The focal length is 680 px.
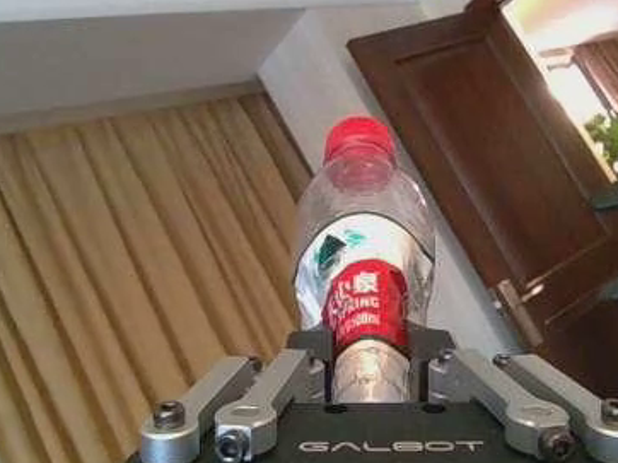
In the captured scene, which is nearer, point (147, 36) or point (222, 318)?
point (147, 36)

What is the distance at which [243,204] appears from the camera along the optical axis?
3.059 metres

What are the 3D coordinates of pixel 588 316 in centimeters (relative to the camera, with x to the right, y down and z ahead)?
(97.4, 29.6, 232.4)

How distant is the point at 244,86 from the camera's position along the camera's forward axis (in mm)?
3214

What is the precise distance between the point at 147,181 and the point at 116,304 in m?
0.569

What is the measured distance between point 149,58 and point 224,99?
88.0cm

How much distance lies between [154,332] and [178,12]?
3.856 feet

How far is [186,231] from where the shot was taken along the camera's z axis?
284.2 centimetres

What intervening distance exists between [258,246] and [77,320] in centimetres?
86.2

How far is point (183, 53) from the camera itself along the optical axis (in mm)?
2474

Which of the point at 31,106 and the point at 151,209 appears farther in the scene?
the point at 151,209

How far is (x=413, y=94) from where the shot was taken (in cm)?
243.2

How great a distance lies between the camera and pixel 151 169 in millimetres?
2882

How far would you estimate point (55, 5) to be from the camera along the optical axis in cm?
193.8

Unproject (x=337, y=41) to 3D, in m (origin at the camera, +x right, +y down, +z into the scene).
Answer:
(0.110, -0.739, 2.574)

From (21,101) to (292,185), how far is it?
1.292 meters

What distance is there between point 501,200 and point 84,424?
1628 mm

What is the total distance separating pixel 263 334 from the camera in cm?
285.1

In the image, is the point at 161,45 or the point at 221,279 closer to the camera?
the point at 161,45

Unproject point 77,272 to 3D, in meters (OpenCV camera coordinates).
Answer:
(-0.850, 0.147, 2.520)

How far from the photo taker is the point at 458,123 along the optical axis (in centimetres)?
246.2
